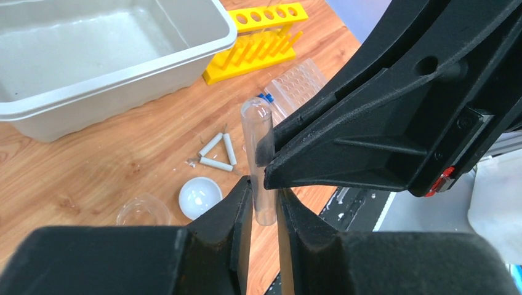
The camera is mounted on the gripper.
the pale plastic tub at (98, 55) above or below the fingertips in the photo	Above.
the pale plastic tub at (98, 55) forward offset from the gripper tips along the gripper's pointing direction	28.6 cm.
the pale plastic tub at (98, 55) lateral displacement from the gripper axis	26.2 cm to the left.
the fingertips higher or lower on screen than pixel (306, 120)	Lower.
